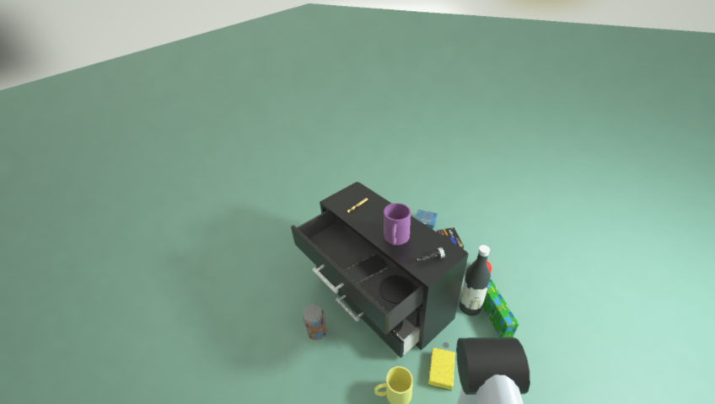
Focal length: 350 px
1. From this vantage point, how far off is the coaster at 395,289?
1.034 metres
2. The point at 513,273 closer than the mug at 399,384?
no
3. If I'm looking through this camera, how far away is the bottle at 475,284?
1.100 metres
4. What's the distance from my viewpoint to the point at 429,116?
2.426 metres
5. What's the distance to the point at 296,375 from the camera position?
1.084 metres
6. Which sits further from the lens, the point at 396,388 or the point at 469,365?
the point at 396,388
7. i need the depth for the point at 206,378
1.094 metres
